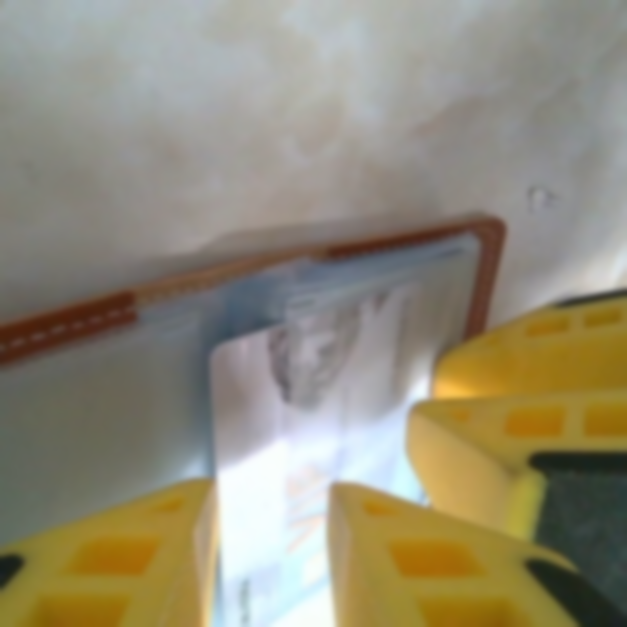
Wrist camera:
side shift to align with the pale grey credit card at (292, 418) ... Right: 4 mm.
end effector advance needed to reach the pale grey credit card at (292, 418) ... 16 mm.
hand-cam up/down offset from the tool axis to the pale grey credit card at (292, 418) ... Up: 8 mm.
